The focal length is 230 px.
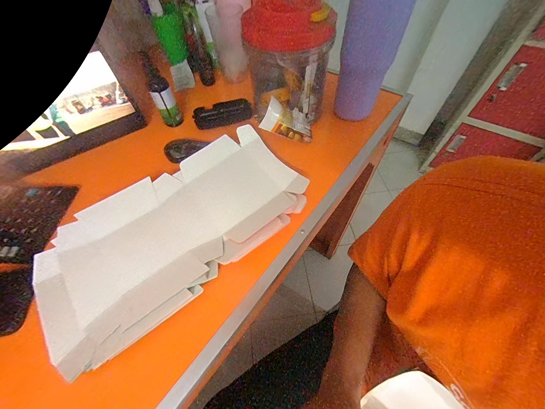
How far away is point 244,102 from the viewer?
45.6 cm

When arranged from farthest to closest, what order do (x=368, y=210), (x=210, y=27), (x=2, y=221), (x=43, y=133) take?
(x=368, y=210)
(x=210, y=27)
(x=43, y=133)
(x=2, y=221)

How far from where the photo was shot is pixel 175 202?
13.68 inches

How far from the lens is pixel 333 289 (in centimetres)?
112.4

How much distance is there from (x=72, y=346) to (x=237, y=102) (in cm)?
43.7

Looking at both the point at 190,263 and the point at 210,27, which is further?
the point at 210,27

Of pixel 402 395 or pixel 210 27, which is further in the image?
pixel 210 27

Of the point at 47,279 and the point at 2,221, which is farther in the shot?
the point at 2,221

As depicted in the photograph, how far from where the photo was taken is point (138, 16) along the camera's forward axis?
1.640 ft

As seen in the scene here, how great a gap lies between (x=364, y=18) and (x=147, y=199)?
0.435m

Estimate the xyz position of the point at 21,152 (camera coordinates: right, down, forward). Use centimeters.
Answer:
(-41.3, -8.5, 37.7)

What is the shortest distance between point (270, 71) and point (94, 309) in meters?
0.409

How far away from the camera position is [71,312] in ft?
0.852

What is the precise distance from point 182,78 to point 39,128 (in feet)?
0.991

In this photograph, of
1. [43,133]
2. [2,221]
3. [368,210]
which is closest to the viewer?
[2,221]

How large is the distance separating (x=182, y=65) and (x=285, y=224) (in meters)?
0.491

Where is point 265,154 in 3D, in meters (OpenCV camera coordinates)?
(-0.012, -0.081, 0.369)

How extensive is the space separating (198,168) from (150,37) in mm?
389

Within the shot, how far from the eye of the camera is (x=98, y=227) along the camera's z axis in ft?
1.027

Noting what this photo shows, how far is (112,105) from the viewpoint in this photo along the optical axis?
16.19 inches

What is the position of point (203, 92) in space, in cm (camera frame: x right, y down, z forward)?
(-16.6, -27.0, 55.4)

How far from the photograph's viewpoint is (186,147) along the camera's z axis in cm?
40.1

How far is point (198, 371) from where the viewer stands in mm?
258
